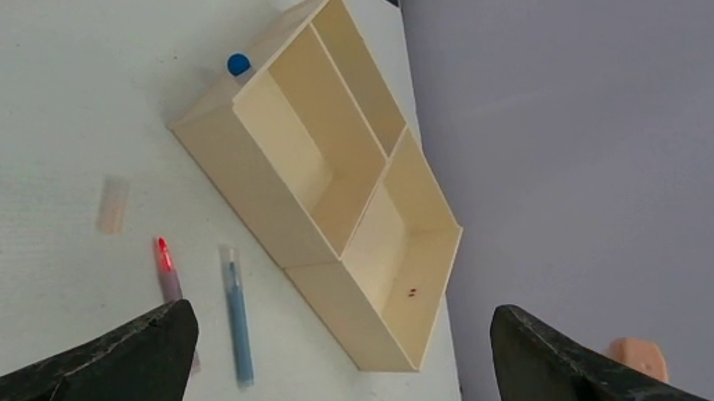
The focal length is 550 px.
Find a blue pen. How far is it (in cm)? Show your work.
Location: (227, 252)
Edge pixels: (227, 244), (247, 385)
Span in pixels = √((247 − 227)² + (385 − 244)²) = 142 px
Actual span ≈ 12.1 cm
Depth = focal length × actual span ÷ span in pixels = 550 × 12.1 ÷ 142 = 46.9 cm
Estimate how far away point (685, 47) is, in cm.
68.6
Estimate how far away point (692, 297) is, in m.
0.704
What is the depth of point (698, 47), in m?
0.680
